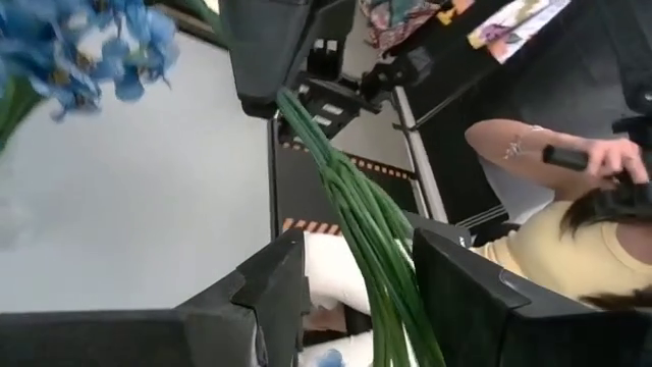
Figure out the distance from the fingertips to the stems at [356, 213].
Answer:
13 mm.
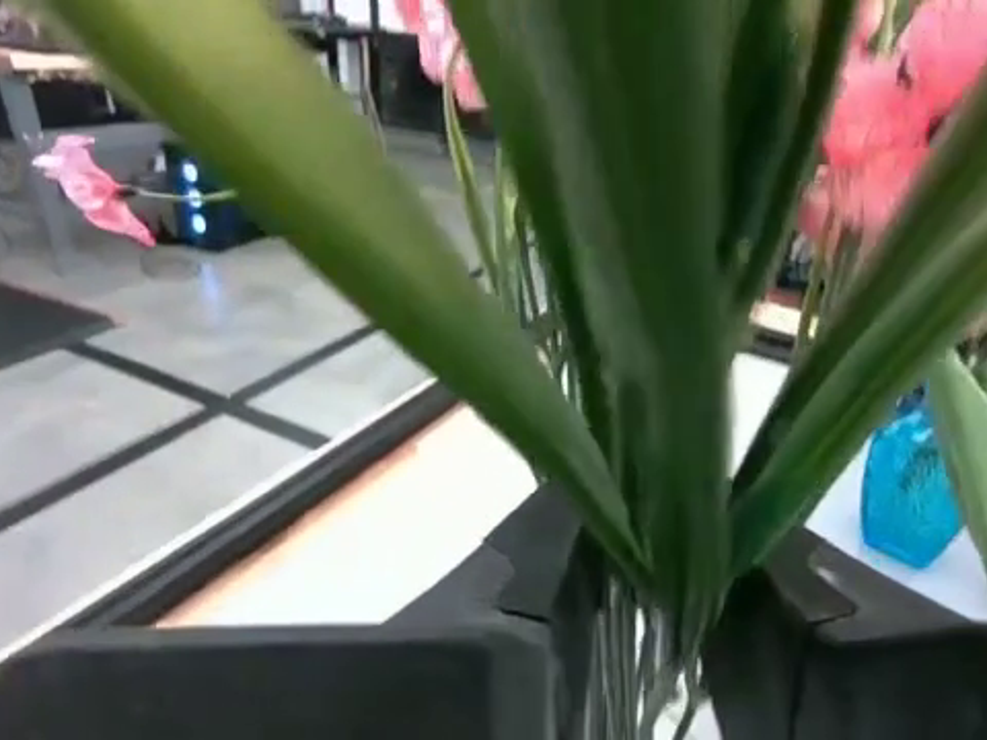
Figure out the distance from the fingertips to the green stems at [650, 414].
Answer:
44 mm.
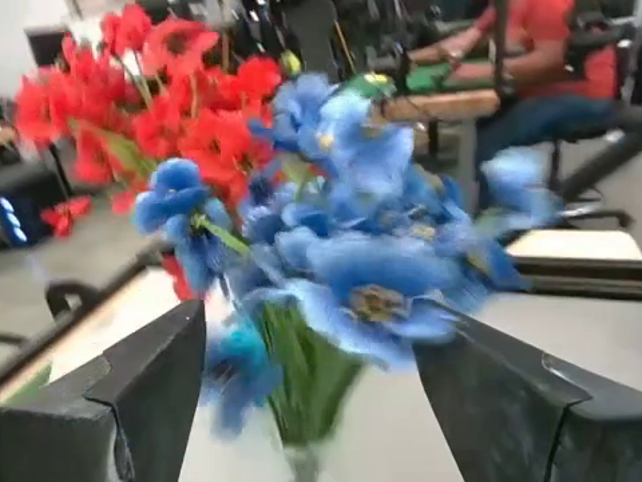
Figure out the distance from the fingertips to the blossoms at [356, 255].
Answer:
21 mm.
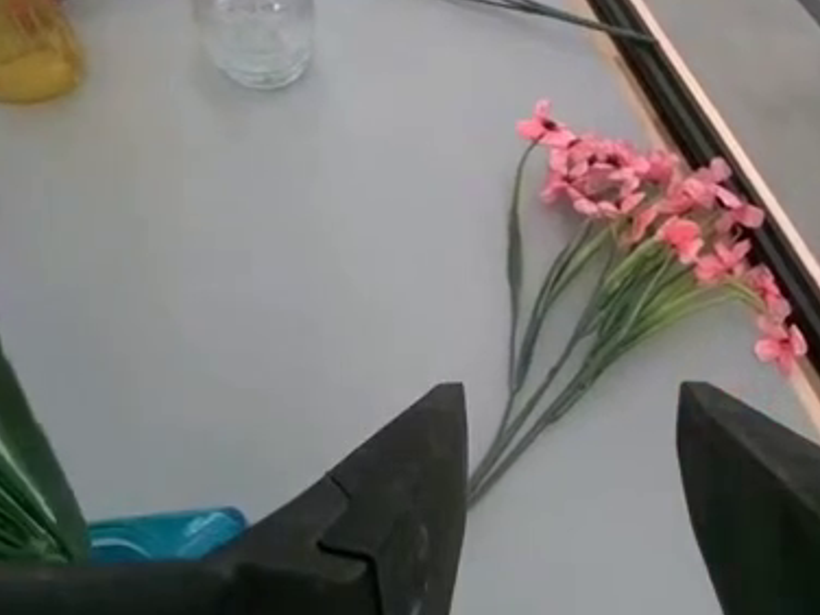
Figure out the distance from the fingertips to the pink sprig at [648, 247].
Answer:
325 mm.
